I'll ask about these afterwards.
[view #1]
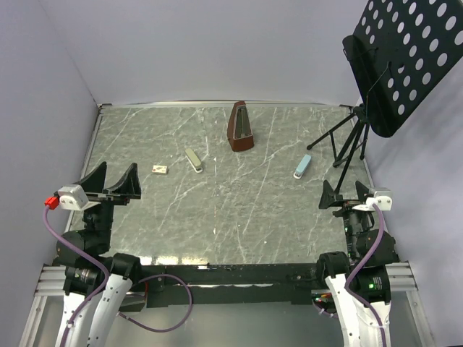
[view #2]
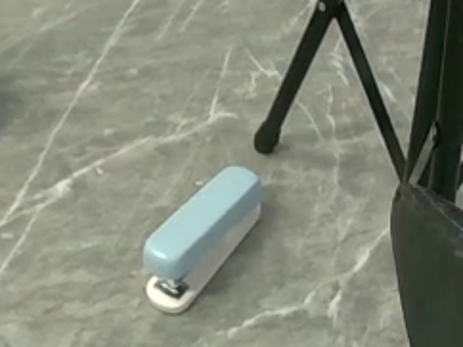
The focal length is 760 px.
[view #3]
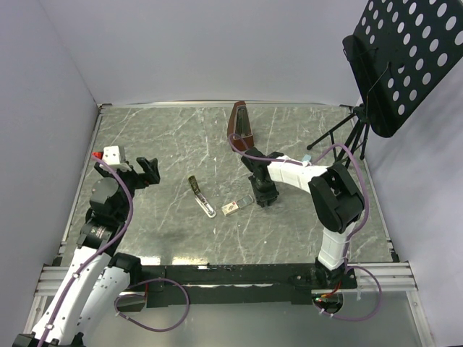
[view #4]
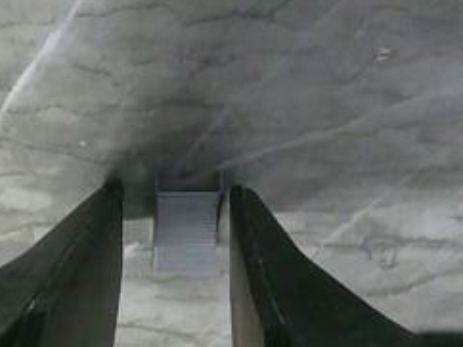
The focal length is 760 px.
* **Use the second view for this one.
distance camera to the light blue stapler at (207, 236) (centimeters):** 46.2
